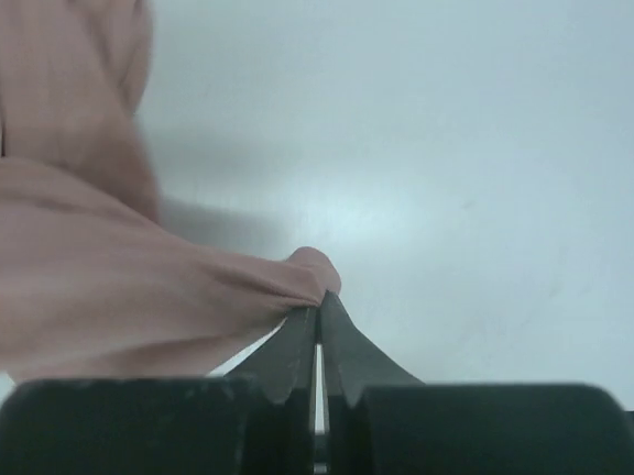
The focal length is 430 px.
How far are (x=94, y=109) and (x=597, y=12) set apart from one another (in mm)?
395

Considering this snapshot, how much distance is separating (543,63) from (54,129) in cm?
36.2

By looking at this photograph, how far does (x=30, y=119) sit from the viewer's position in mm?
264

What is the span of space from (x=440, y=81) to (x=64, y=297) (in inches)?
11.51

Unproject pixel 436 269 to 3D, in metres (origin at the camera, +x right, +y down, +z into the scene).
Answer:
(0.096, 0.026, 0.337)

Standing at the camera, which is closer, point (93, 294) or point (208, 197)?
point (93, 294)

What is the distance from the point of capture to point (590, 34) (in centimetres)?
34.7

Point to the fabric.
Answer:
(100, 278)

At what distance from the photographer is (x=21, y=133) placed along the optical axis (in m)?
0.263

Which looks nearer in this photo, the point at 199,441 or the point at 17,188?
the point at 199,441

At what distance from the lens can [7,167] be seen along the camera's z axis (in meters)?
0.251

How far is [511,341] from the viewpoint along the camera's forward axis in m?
0.350

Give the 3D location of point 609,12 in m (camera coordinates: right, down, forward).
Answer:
(0.242, -0.186, 0.349)

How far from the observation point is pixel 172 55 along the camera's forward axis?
0.303m

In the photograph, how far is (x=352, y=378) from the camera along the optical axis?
0.241 feet

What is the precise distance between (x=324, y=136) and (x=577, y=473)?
1.003 feet

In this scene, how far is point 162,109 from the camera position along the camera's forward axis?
305 mm
